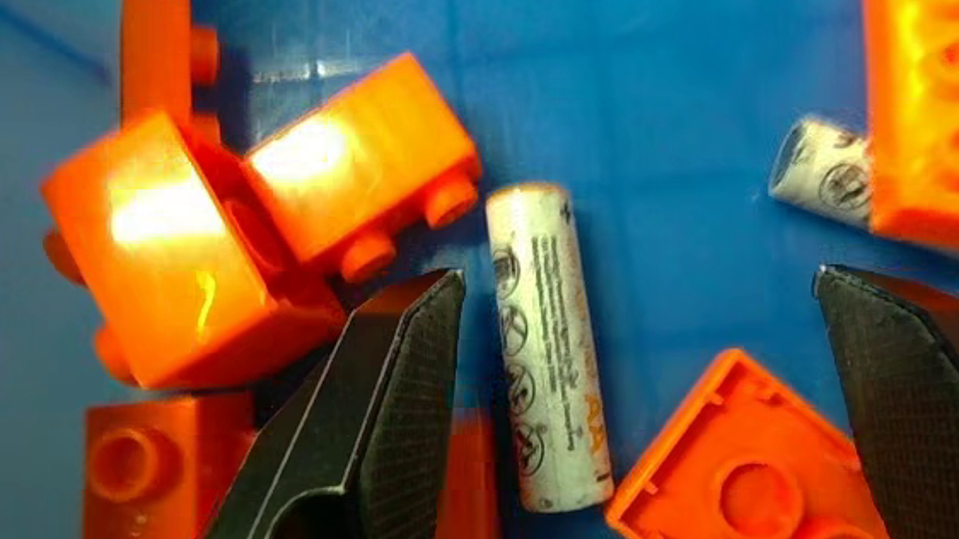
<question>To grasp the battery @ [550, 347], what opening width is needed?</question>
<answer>1.4 centimetres</answer>
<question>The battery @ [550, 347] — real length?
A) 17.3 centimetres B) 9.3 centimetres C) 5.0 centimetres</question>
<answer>C</answer>
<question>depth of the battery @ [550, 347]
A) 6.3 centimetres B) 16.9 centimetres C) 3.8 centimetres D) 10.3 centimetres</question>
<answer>D</answer>
